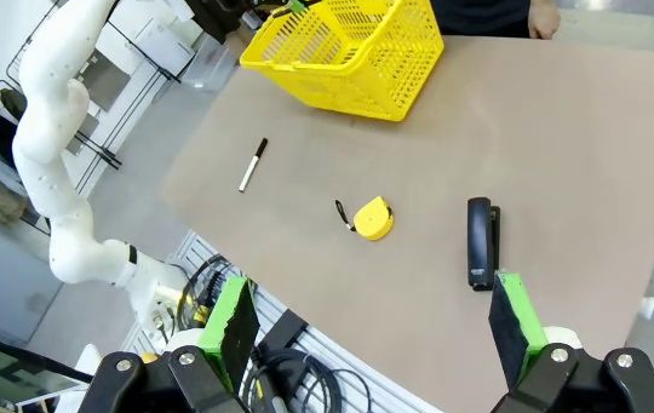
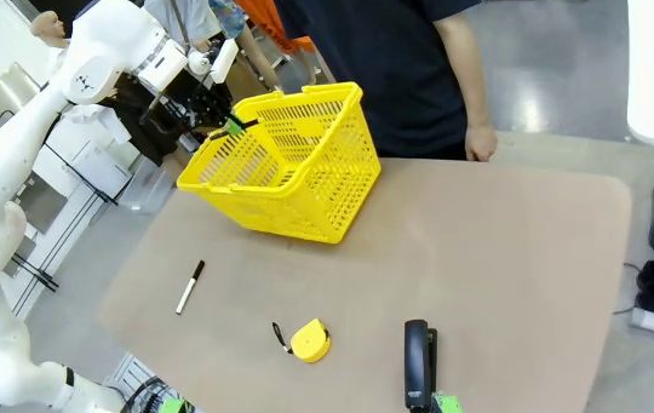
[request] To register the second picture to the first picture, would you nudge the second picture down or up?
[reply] up
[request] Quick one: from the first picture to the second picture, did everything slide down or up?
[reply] down
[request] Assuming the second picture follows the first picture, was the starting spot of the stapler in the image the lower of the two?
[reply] no
